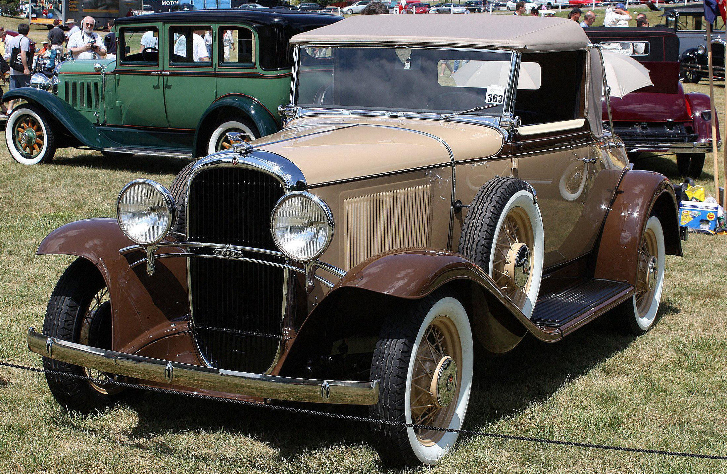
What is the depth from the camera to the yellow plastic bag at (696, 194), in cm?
751.6
